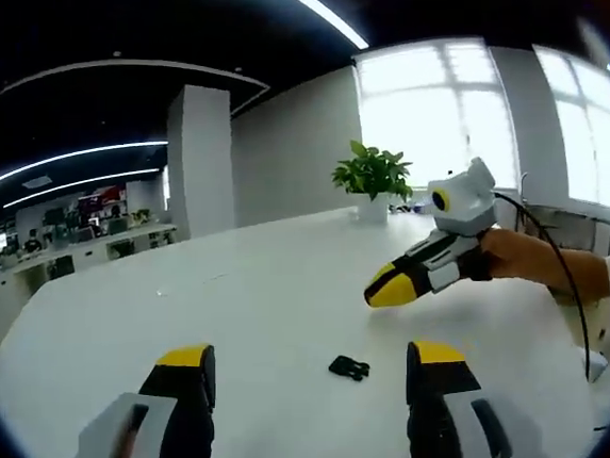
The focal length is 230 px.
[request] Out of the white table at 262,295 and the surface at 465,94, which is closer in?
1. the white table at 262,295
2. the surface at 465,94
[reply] 1
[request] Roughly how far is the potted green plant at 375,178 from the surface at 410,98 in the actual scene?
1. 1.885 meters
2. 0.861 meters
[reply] 1
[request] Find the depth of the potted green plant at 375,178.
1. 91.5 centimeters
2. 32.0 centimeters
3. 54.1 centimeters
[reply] 1
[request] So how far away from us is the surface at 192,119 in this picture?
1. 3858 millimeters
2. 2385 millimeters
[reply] 2
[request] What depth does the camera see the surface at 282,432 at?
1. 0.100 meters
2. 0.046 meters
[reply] 1
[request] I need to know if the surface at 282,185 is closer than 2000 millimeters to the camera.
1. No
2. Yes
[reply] 1
